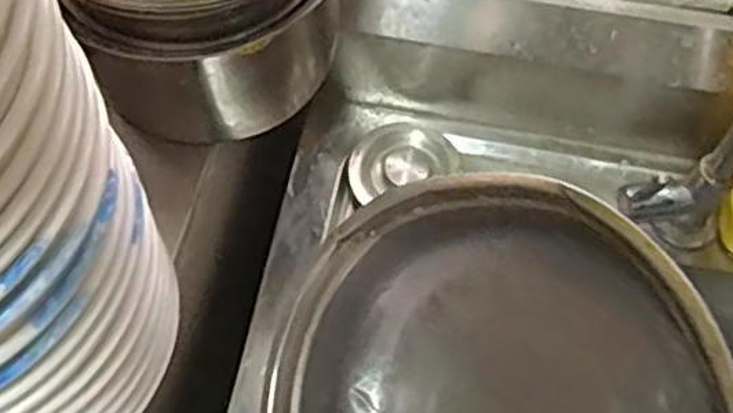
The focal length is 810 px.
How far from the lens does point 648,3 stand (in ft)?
1.744

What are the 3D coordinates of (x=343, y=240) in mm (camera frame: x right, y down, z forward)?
(-13, 16, 422)

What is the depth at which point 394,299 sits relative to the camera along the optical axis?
44.1cm

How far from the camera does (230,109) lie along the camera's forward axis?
0.449m

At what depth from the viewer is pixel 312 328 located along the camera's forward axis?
1.428ft

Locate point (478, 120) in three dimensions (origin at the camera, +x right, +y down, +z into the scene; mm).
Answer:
(87, -69, 633)

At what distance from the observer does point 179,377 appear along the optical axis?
55.7 cm

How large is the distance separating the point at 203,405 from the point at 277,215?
14.0cm

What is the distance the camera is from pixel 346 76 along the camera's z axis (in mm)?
633

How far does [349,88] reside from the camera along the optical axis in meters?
0.632

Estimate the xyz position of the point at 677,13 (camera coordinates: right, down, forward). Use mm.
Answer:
(204, -129, 529)

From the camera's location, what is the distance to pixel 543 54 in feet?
1.800

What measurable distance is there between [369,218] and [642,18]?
0.246m

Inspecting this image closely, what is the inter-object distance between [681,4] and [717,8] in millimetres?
23

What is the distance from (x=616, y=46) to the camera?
1.745 feet
